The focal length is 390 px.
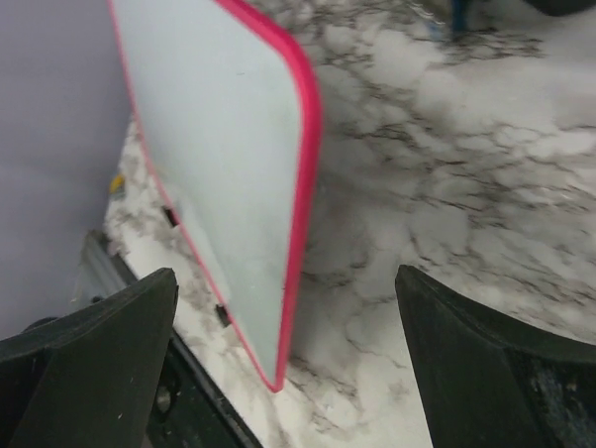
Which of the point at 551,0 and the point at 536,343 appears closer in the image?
the point at 536,343

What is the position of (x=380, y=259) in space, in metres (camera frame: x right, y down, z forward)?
(0.062, 0.026, 0.291)

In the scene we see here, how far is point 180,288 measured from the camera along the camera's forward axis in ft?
1.580

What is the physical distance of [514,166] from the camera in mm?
232

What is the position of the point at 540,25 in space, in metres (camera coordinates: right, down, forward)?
(0.144, -0.118, 0.227)

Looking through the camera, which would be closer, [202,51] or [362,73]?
[202,51]

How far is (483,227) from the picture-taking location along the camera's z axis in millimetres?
241

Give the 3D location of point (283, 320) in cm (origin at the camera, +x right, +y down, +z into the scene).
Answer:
(-0.8, 5.6, 22.5)

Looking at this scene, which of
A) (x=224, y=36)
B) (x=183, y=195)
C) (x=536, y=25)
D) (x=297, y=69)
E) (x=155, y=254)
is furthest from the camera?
(x=155, y=254)

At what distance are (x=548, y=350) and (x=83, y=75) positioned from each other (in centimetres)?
69.6

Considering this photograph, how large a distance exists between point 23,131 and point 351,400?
597mm

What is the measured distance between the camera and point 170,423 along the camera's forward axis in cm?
47.5

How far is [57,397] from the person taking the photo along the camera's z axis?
0.076 m

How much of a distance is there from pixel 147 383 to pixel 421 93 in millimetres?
252

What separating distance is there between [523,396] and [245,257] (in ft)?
0.656

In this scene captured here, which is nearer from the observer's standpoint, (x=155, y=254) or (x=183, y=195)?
(x=183, y=195)

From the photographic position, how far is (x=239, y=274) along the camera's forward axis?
0.924 feet

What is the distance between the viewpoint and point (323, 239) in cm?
33.1

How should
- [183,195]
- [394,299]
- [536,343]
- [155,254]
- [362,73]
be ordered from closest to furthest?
1. [536,343]
2. [394,299]
3. [362,73]
4. [183,195]
5. [155,254]

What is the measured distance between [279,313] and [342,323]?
0.332ft

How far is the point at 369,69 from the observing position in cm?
30.9

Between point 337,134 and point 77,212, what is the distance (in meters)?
0.549

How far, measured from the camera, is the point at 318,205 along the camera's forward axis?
1.105ft
